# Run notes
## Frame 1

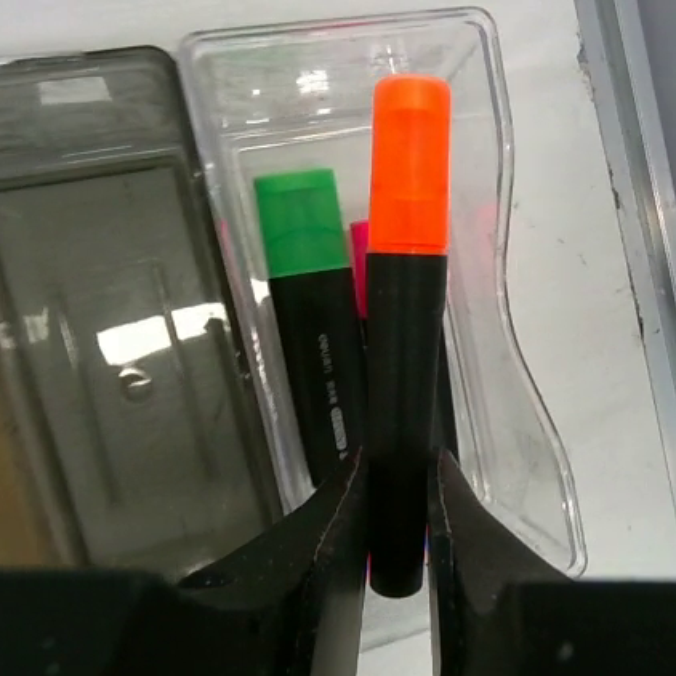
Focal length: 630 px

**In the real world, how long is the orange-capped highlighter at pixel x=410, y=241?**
103 mm

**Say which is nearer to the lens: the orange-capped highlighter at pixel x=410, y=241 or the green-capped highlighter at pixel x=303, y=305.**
The orange-capped highlighter

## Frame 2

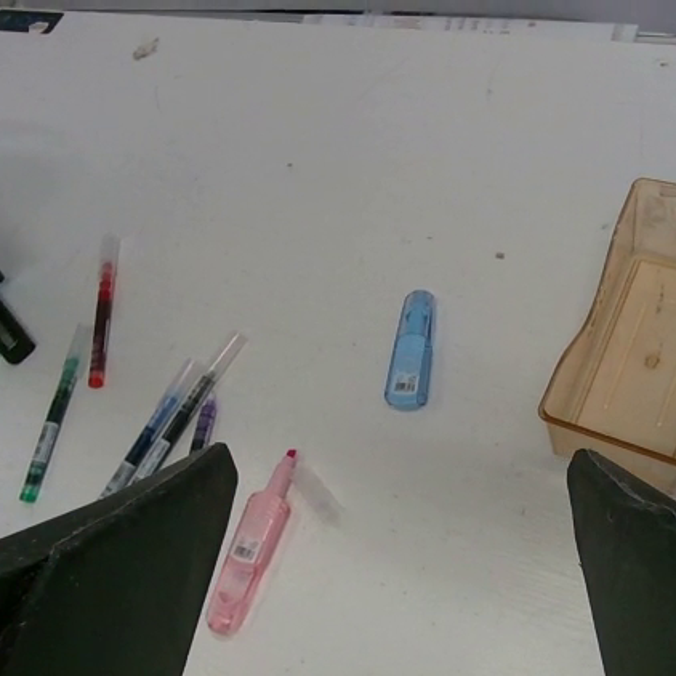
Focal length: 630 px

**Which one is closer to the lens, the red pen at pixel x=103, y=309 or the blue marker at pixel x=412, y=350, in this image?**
The blue marker

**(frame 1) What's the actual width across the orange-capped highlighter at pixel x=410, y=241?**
14 mm

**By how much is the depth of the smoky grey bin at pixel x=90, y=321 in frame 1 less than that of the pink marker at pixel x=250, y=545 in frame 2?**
175 mm

